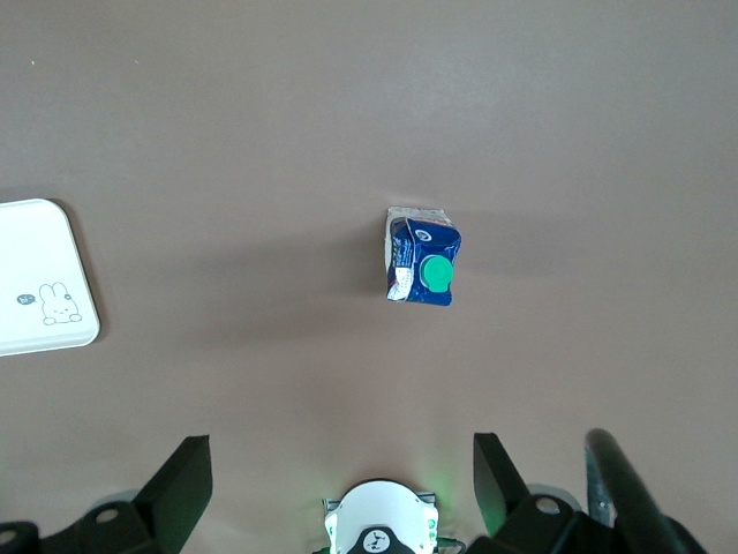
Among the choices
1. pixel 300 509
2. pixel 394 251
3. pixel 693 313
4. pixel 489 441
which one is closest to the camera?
pixel 489 441

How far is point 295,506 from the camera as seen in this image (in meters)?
0.75

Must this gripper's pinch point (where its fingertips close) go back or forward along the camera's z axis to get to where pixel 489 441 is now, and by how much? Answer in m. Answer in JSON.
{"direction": "back", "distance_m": 0.024}

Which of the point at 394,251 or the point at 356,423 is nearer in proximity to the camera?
the point at 394,251

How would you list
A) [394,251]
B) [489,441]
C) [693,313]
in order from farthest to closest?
1. [693,313]
2. [394,251]
3. [489,441]

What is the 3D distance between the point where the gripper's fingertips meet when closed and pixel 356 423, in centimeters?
56.6

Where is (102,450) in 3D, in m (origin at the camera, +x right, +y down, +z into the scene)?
(-0.444, 0.283, 0.728)

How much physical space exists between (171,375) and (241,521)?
289 millimetres

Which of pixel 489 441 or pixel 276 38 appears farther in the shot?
pixel 276 38

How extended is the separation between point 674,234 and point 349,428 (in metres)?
0.55

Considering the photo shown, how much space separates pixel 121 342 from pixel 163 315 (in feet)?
0.27

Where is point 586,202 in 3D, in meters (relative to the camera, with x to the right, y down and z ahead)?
(0.293, -0.104, 0.606)

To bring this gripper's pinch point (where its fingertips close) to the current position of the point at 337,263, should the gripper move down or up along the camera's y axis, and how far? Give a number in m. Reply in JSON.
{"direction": "up", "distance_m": 0.081}

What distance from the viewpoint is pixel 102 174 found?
61.1cm

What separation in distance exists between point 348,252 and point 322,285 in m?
0.06

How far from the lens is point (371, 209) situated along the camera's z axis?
61.6 cm

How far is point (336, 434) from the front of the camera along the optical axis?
2.333 feet

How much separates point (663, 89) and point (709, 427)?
517 millimetres

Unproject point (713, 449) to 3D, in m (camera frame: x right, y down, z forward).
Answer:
(0.544, 0.272, 0.703)

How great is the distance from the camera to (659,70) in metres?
0.56

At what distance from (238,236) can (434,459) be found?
46.5 centimetres

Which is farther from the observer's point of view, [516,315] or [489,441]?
[516,315]

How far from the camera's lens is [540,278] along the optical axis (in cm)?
63.6

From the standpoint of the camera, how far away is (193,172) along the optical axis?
1.994ft

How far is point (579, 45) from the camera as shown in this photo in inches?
21.88

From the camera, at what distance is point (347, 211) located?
2.027 ft

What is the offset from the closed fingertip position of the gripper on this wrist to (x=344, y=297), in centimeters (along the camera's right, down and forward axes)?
(-2.9, -3.3, 48.6)
